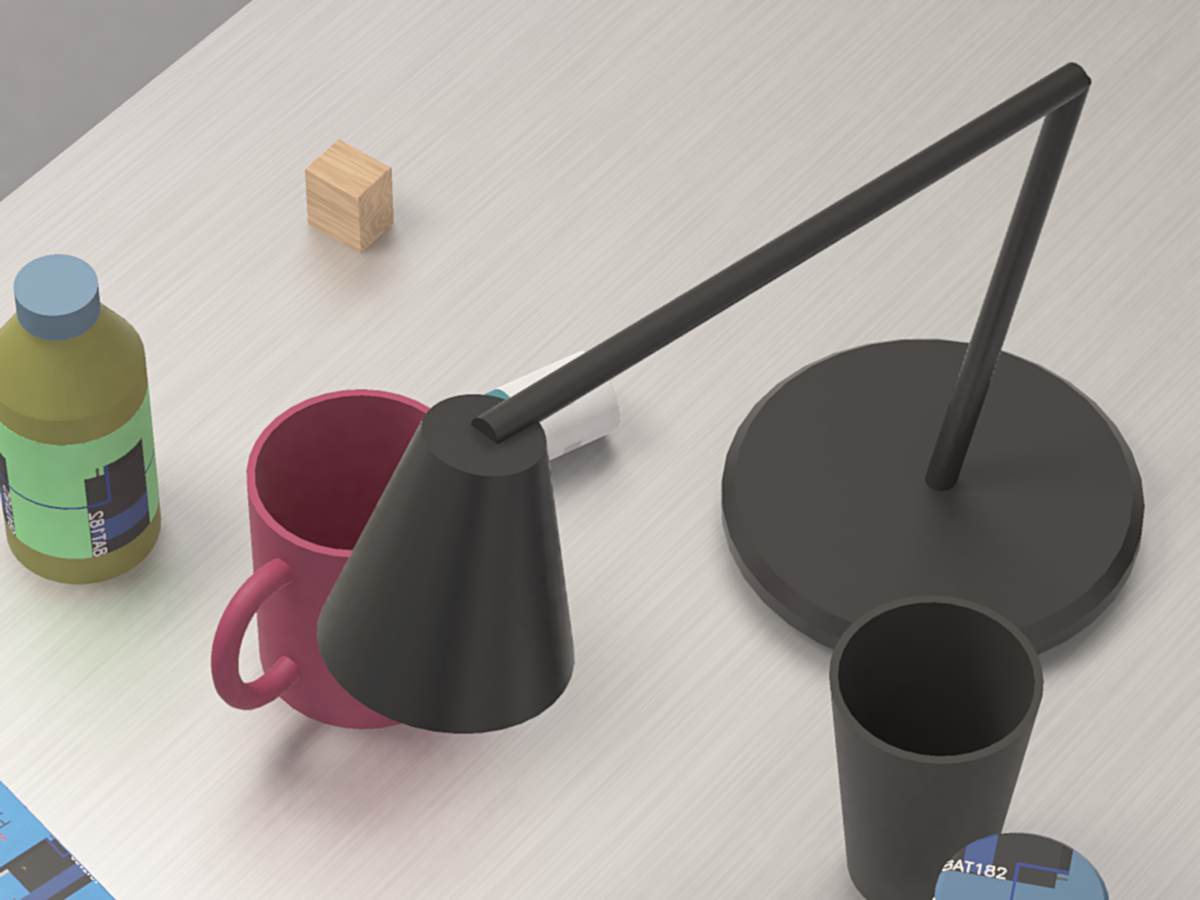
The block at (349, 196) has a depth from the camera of 1.83 metres.
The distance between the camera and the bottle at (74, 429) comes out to 1.68 metres.
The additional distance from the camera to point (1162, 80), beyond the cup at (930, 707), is 0.28 metres.
